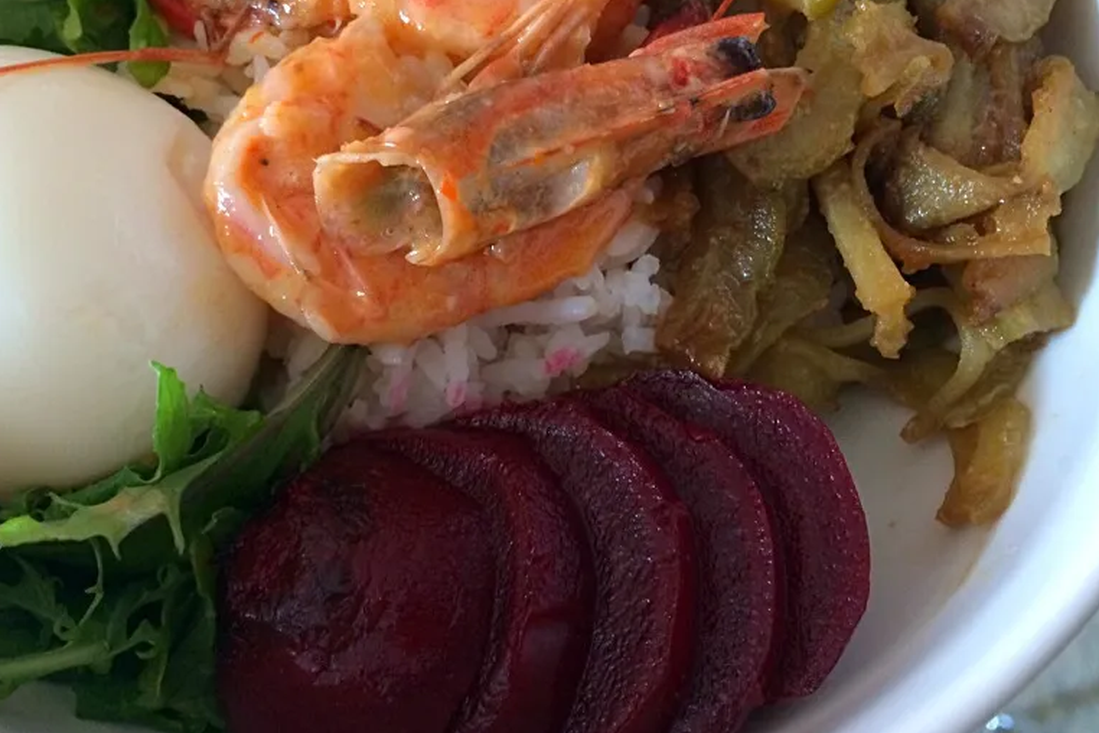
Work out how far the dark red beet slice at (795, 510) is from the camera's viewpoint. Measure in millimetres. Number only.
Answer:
203
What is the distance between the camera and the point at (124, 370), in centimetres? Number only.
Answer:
20.5
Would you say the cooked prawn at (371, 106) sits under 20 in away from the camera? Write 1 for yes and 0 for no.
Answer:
1
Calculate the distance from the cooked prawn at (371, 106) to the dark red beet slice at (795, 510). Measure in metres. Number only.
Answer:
0.065
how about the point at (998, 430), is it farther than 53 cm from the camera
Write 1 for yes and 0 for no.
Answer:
0
